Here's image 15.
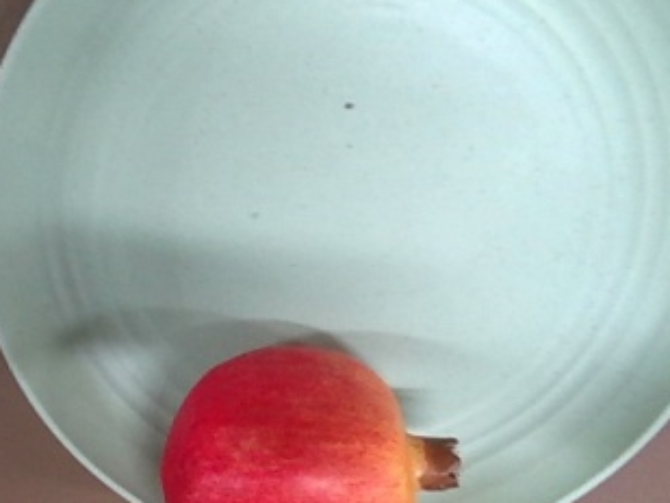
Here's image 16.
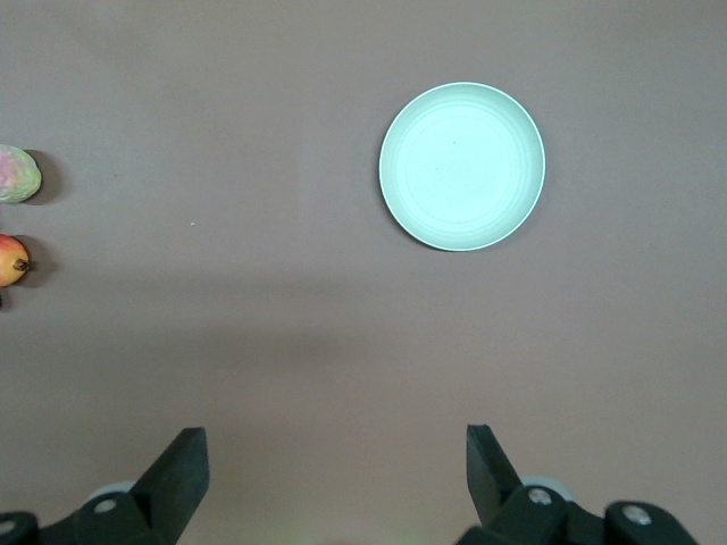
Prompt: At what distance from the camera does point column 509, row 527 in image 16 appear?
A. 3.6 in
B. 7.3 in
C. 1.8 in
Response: A.

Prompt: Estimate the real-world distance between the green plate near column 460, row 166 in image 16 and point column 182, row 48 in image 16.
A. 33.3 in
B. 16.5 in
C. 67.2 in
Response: B.

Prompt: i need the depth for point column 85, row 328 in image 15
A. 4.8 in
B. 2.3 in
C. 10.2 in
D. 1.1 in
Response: C.

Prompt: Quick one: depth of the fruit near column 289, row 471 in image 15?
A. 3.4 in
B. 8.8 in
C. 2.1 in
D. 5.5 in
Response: B.

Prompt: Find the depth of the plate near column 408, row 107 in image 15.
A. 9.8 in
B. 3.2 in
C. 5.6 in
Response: A.

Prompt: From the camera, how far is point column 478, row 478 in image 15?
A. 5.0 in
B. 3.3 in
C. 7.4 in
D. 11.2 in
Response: D.

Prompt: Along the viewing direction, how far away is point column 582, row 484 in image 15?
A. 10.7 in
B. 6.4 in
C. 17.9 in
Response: A.

